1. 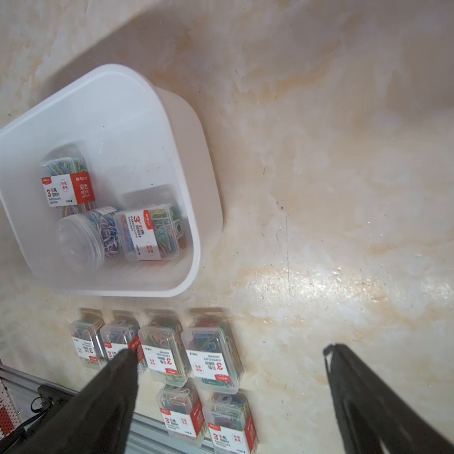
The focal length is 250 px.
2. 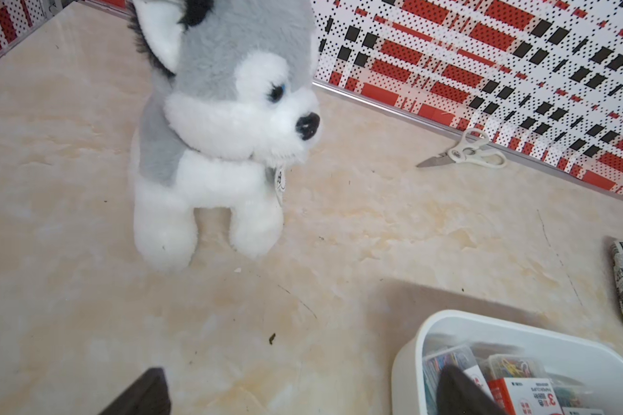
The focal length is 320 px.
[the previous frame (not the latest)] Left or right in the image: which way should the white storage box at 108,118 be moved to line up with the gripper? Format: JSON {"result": "right"}
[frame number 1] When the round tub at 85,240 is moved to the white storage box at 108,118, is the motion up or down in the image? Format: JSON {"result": "up"}
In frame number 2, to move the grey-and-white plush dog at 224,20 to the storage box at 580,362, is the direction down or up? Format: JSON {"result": "down"}
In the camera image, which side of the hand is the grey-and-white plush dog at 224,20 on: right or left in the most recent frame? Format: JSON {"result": "left"}
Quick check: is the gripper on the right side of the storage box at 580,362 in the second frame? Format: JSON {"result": false}
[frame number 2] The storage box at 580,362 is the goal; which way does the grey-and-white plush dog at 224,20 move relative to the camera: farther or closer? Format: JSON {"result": "farther"}
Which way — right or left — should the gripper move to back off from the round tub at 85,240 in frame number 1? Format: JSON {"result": "right"}
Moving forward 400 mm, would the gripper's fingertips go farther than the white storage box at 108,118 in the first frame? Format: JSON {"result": true}
